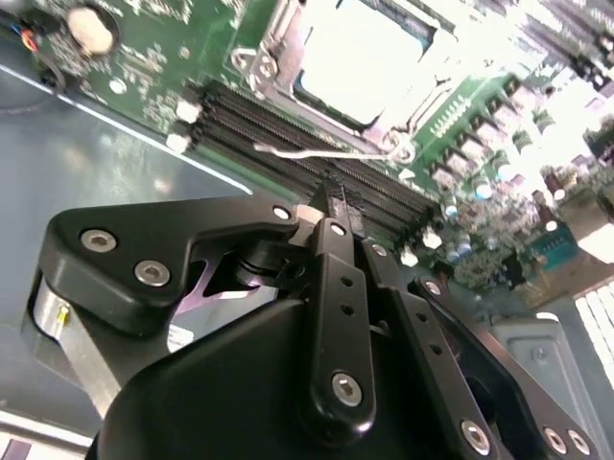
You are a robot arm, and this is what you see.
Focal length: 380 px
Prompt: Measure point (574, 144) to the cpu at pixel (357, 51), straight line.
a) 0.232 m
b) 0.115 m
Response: b

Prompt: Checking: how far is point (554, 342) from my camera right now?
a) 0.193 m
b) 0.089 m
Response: a

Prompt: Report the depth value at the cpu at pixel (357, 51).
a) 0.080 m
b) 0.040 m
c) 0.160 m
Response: c

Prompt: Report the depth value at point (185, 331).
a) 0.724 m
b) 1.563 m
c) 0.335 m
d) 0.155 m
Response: d

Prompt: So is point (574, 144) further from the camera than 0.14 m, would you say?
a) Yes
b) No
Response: a

